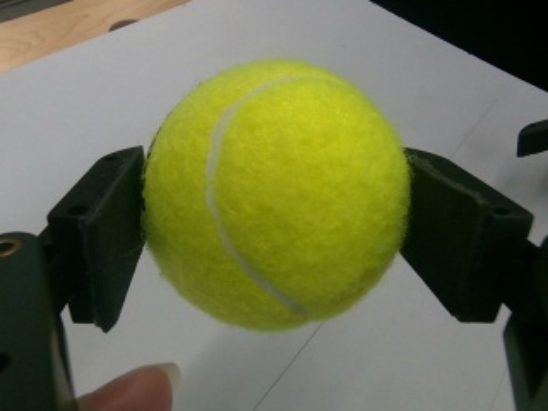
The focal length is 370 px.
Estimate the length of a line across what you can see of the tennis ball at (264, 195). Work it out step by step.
Real size: about 6.6 cm
Endpoints: (144, 195), (408, 195)
Size in the image = 408 - 144 = 264 px
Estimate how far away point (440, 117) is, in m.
0.337
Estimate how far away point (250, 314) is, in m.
0.090
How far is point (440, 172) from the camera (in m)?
0.093
